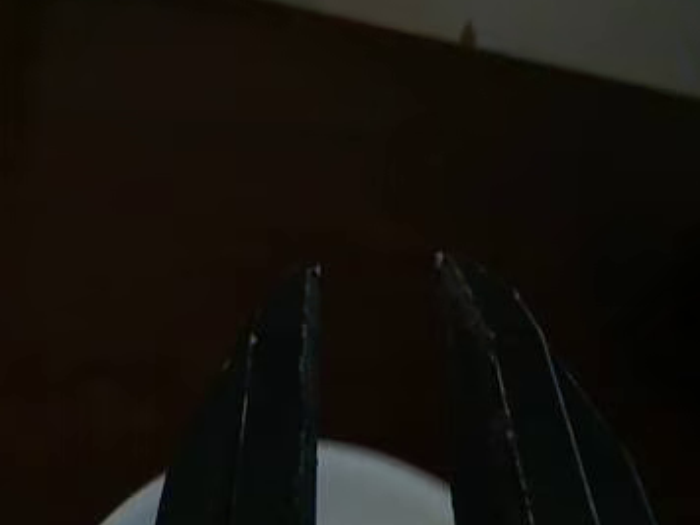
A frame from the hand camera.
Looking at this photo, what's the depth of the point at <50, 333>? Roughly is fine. 28 cm
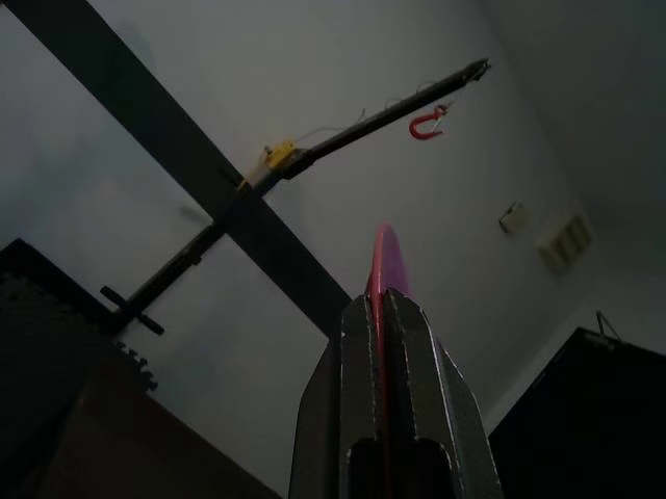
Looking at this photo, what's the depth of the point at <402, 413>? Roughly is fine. 7 cm
